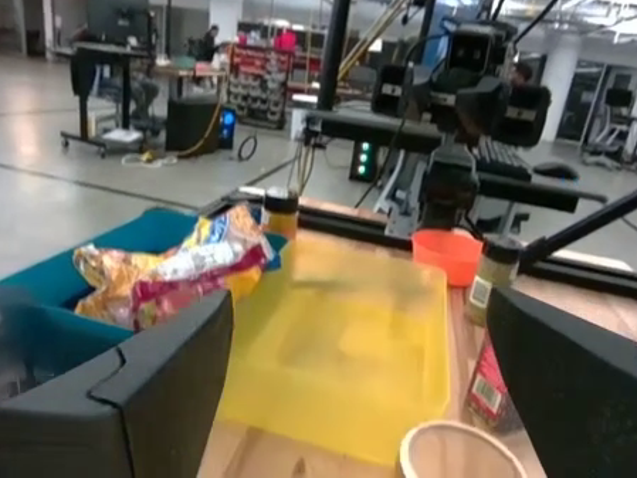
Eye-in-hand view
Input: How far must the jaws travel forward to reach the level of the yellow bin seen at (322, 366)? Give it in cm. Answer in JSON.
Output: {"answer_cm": 27.1}
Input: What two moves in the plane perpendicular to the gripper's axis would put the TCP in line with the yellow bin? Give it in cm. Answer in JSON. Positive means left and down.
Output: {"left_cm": 0.8, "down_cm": 21.9}
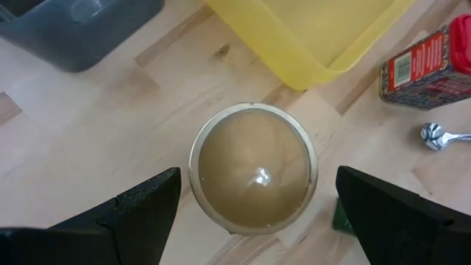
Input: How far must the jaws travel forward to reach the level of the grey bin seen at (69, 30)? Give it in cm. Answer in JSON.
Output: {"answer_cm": 8.0}
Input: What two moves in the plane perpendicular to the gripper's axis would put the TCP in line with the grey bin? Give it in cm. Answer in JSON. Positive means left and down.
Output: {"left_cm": 12.6, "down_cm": -6.8}
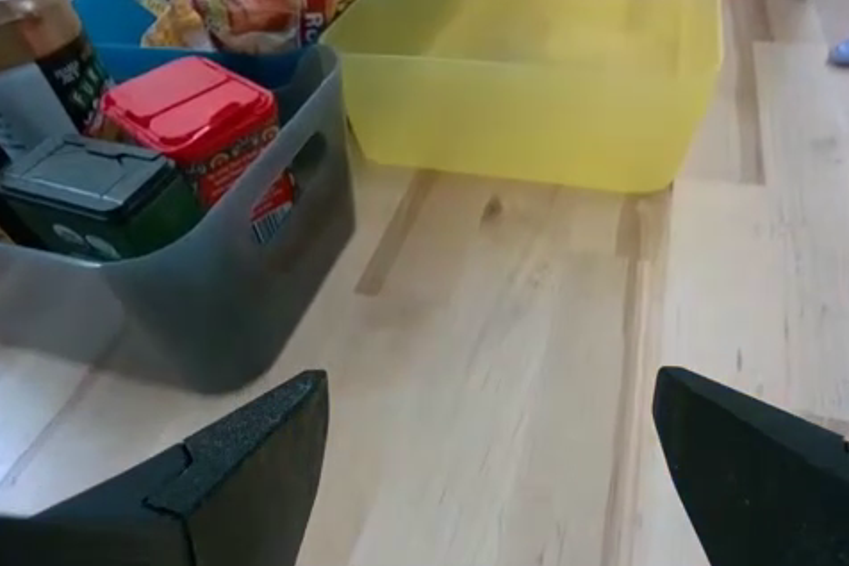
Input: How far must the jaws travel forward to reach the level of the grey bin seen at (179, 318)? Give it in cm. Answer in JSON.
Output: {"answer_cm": 7.9}
